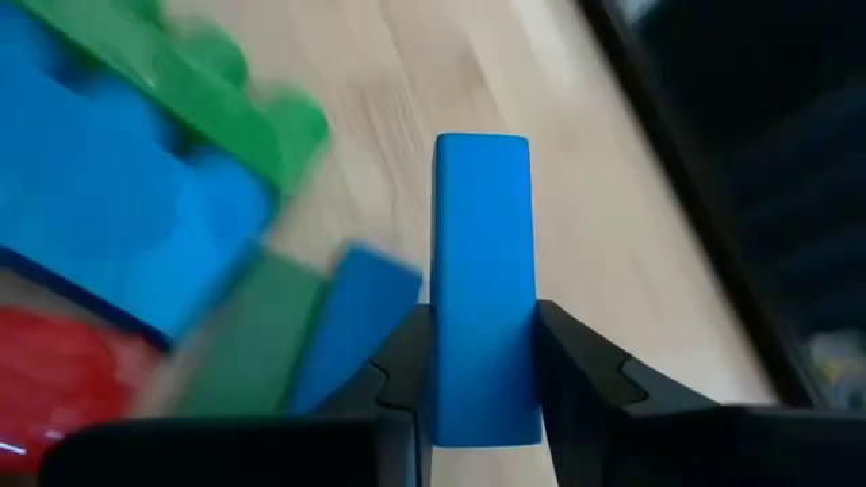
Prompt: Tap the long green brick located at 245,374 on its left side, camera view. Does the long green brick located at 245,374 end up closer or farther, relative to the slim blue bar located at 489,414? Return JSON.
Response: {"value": "closer"}

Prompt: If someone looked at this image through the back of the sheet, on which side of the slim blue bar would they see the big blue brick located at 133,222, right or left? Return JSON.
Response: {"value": "right"}

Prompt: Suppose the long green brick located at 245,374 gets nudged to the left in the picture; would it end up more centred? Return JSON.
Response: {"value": "no"}

